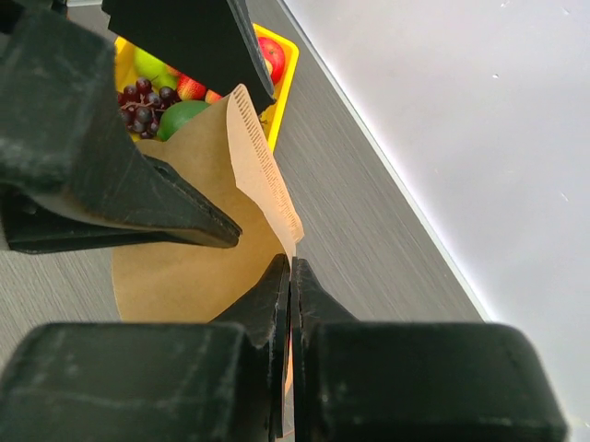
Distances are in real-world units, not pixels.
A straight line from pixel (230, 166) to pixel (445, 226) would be 612 mm long.
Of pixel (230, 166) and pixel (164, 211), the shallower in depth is pixel (164, 211).
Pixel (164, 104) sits 488 mm from the camera.
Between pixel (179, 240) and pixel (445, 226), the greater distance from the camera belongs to pixel (445, 226).
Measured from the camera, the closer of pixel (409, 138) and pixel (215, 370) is pixel (215, 370).
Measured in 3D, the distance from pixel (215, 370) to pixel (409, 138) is 678 mm.
